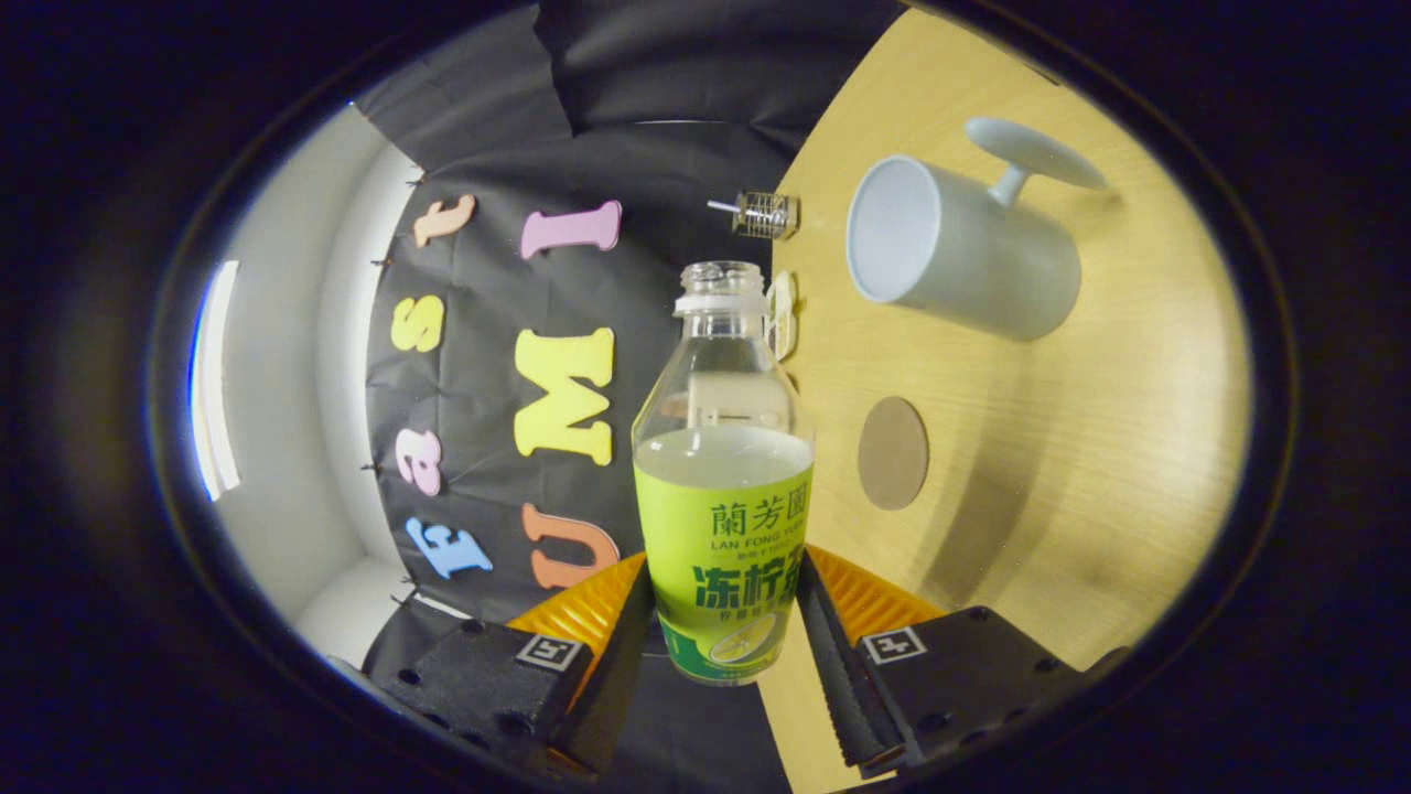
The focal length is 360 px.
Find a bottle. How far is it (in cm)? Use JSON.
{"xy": [722, 431], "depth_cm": 10.1}
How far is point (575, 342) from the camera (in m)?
0.766
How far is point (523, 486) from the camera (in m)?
0.829
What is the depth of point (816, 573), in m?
0.113
